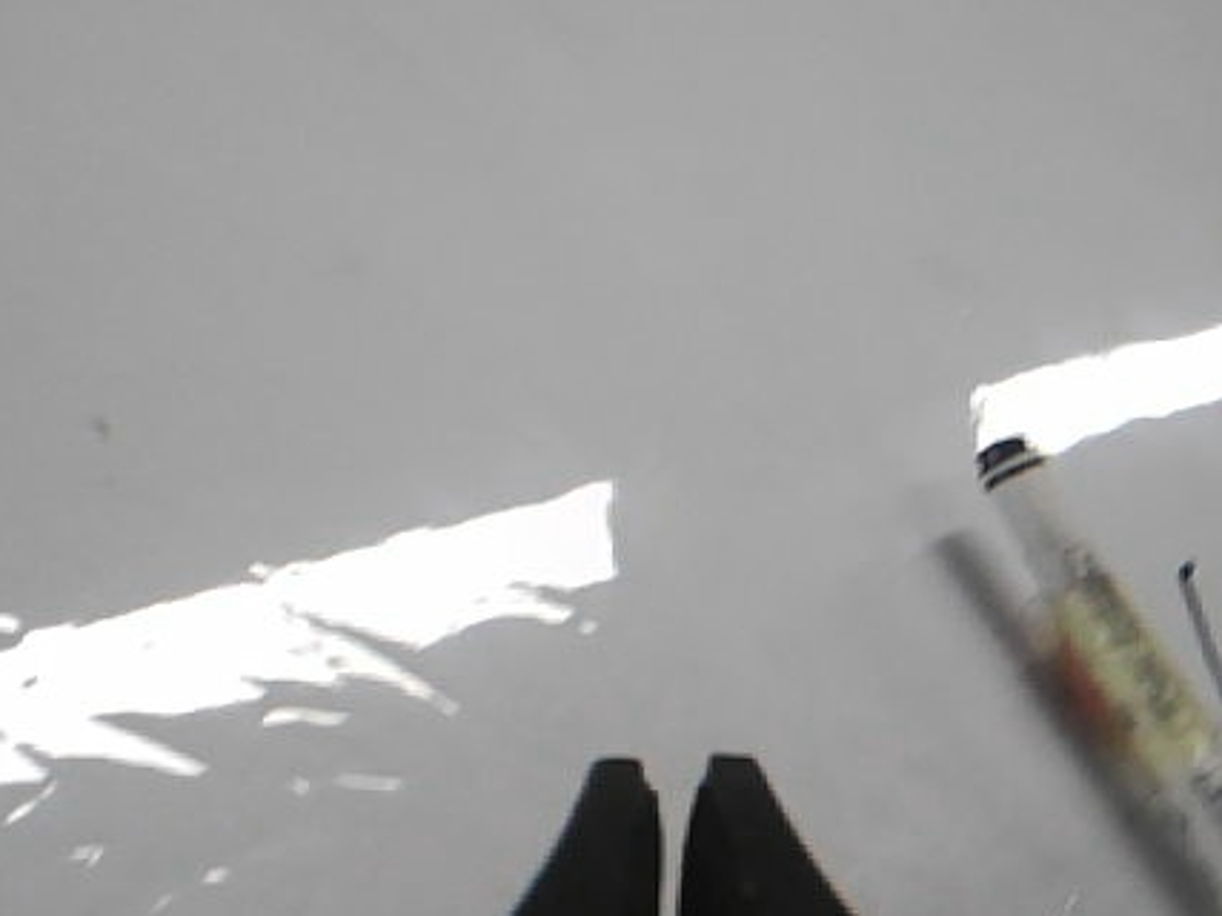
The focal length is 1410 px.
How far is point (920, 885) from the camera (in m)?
0.27
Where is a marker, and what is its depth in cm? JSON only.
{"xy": [1163, 742], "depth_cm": 30.2}
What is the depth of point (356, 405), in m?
0.28
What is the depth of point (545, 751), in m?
0.26
